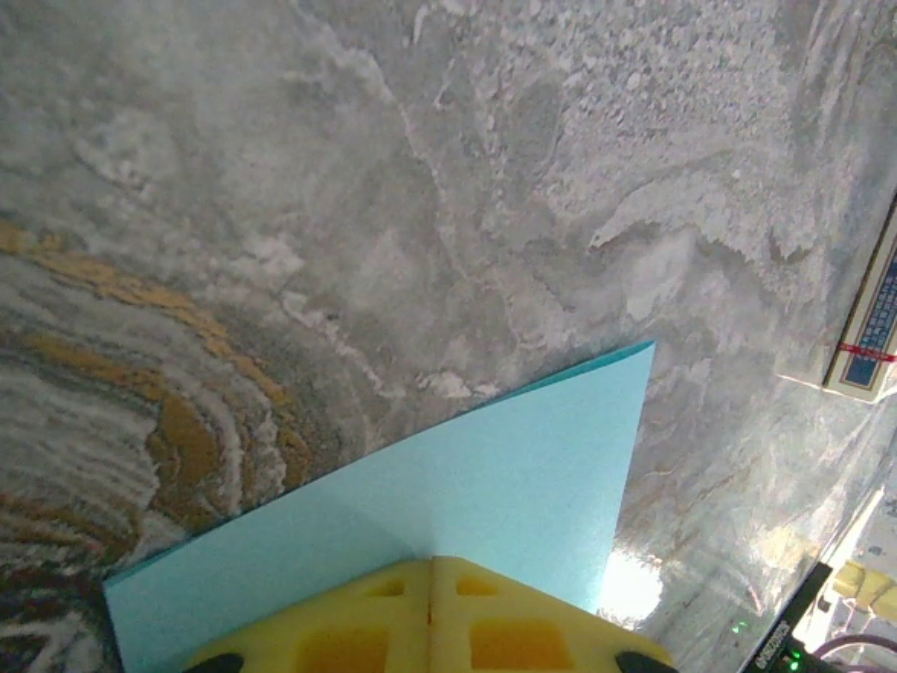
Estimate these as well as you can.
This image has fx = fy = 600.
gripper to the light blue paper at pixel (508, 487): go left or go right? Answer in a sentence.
The lateral correction needed for the light blue paper at pixel (508, 487) is to the right.
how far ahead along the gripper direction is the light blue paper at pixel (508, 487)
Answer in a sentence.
The approach depth from the fingertips to the light blue paper at pixel (508, 487) is about 1.2 cm.
